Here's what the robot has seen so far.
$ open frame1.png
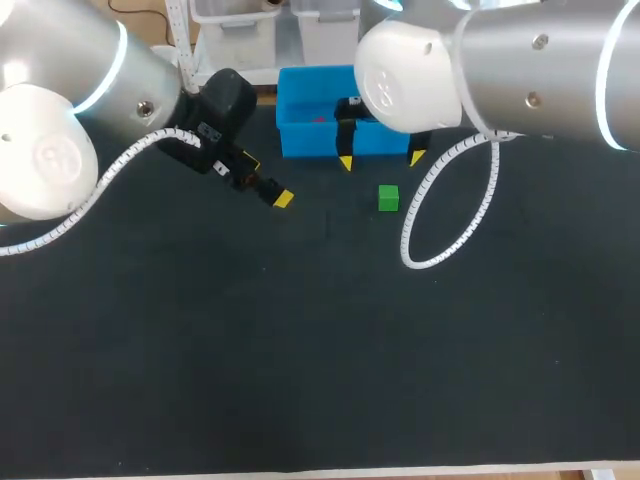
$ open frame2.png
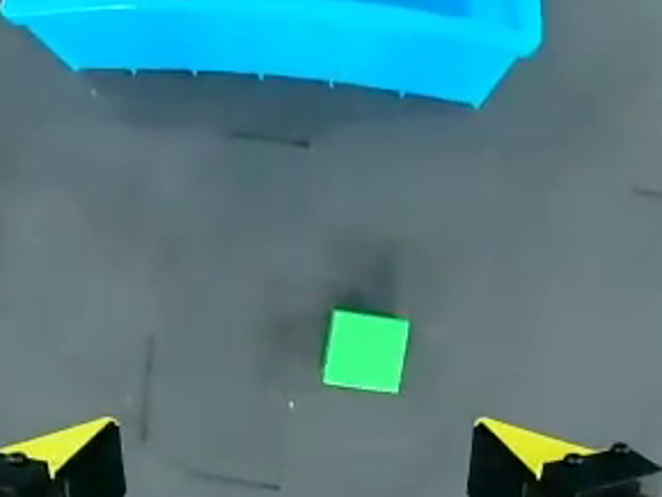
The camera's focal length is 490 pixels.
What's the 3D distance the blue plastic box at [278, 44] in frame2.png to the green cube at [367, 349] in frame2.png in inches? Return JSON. {"answer_in": 5.0}
